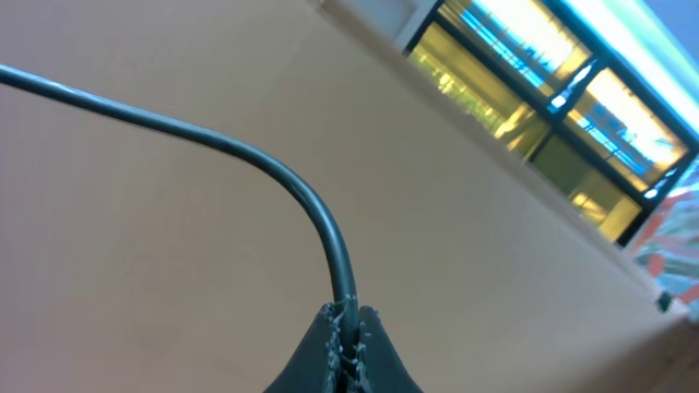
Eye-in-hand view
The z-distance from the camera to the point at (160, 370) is 56.8cm.
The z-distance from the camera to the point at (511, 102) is 251.6cm.
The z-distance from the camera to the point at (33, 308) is 50.0cm.
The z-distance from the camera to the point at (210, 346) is 57.6cm.
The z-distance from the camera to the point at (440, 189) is 60.3cm.
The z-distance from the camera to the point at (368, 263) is 60.3cm.
